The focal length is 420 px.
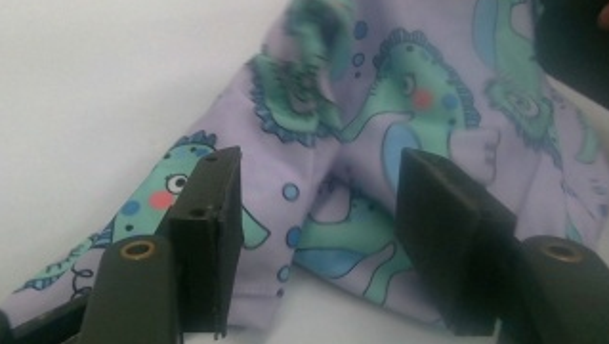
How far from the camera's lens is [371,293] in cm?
17.7

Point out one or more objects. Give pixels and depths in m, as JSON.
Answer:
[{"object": "cloth", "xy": [407, 90], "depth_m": 0.192}]

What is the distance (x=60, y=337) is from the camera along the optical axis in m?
0.064

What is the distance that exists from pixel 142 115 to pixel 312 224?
10.5 cm

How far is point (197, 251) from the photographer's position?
0.076 meters

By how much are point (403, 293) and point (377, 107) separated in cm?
8.2

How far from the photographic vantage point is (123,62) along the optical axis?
232 millimetres

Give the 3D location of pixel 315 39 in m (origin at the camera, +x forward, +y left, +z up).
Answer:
(0.172, -0.004, 0.055)

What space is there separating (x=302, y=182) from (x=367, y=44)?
0.231 feet

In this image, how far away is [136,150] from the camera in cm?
19.3

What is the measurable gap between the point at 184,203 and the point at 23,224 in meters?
0.110

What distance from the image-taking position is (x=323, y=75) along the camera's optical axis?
175 millimetres

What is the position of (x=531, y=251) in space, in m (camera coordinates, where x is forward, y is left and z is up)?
(0.073, -0.039, -0.014)

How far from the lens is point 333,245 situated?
0.180 meters

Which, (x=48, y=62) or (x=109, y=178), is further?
(x=48, y=62)

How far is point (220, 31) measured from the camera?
11.14 inches

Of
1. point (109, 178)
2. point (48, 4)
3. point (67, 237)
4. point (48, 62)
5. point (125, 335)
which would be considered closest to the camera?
point (125, 335)

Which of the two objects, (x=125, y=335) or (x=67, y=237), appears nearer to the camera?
(x=125, y=335)
